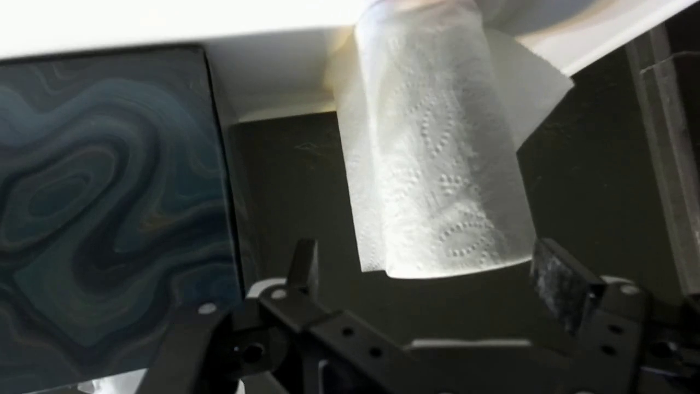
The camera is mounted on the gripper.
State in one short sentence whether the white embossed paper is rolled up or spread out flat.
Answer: The white embossed paper is mostly rolled up.
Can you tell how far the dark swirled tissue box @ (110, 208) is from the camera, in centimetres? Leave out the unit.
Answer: 15.9
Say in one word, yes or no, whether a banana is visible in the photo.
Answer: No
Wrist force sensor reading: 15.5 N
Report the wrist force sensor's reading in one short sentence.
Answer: The wrist force sensor reads 15.5 N.
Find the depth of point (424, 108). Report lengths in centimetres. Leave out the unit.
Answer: 15.8
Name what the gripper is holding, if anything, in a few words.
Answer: Nothing
